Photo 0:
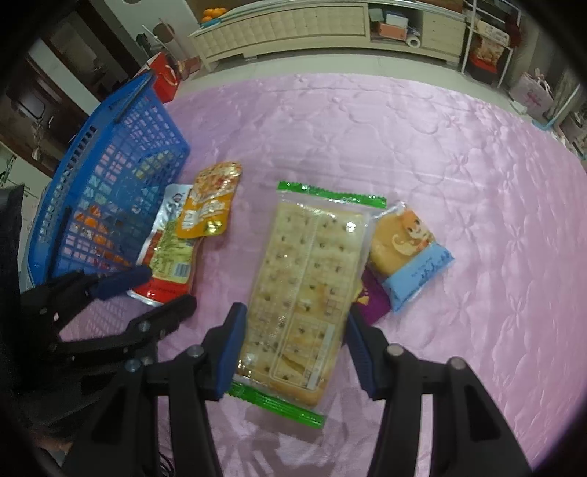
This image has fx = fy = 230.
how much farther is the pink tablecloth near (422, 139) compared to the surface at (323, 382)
Estimated 9.5 cm.
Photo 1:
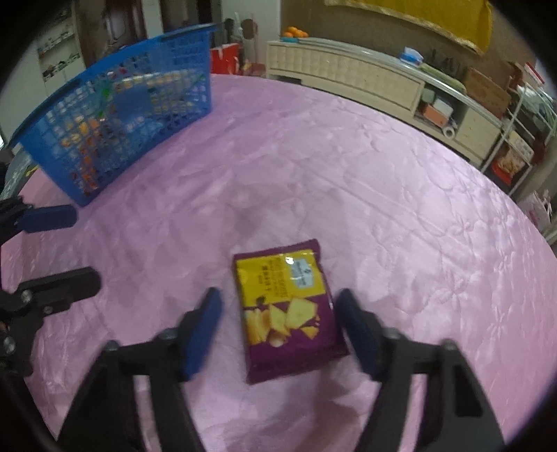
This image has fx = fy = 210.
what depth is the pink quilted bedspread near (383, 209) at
About 15.6 cm.
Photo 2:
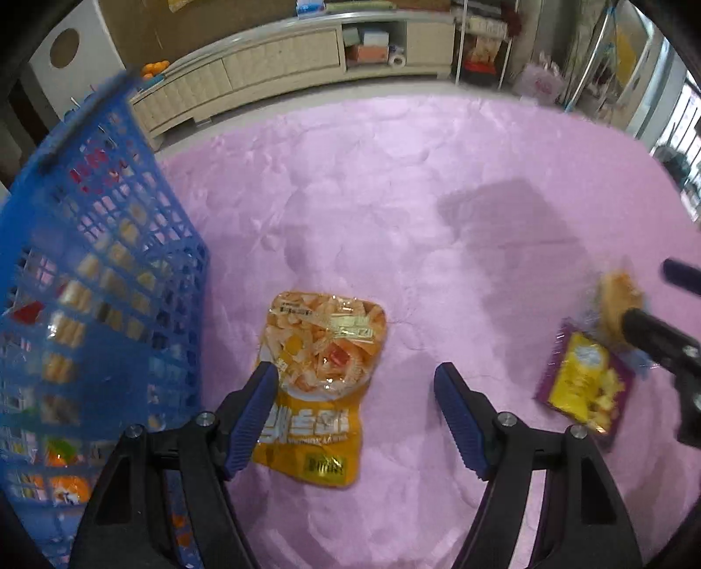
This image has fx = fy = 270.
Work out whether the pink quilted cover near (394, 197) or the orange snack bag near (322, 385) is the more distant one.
It would be the pink quilted cover.
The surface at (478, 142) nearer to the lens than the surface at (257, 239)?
no
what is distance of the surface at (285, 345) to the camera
Maybe 11.3 cm.
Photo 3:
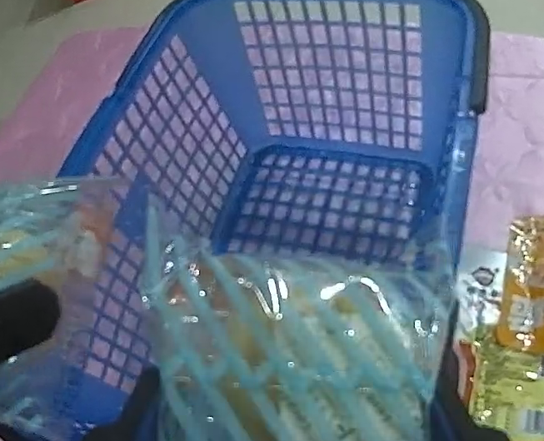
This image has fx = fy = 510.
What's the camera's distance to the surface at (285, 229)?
Looks like 33.2 cm.
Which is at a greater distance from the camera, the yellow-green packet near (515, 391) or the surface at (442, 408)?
The yellow-green packet near (515, 391), by depth.
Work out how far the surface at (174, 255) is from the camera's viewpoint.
Around 12.1 cm.
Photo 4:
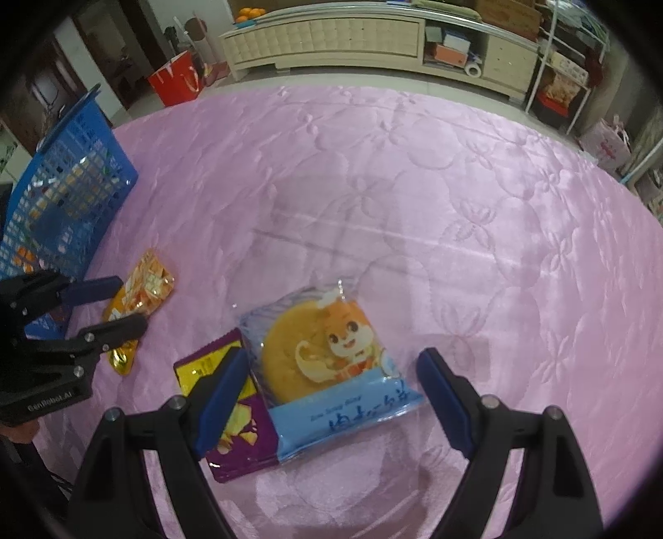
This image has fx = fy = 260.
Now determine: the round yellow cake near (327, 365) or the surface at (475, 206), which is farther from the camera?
The farther one is the surface at (475, 206).
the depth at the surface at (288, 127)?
It's roughly 19.2 cm from the lens.
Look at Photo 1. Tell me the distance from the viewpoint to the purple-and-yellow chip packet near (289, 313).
Approximately 11.0 cm.
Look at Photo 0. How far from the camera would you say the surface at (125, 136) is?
Approximately 14.8 cm.
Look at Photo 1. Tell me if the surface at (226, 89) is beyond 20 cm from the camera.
yes
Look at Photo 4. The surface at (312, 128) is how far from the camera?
About 18.7 cm.
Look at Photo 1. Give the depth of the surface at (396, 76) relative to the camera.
About 85.7 cm from the camera.
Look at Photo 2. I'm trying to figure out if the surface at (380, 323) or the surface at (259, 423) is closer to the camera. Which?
The closer one is the surface at (259, 423).
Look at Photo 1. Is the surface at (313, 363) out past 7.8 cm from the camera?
yes
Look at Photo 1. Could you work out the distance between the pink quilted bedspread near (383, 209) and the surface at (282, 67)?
Somewhere around 162.8 cm.
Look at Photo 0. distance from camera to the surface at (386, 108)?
Estimated at 21.4 cm.
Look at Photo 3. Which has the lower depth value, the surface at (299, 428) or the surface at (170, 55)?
The surface at (299, 428) is closer to the camera.
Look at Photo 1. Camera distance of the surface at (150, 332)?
About 10.5 cm from the camera.
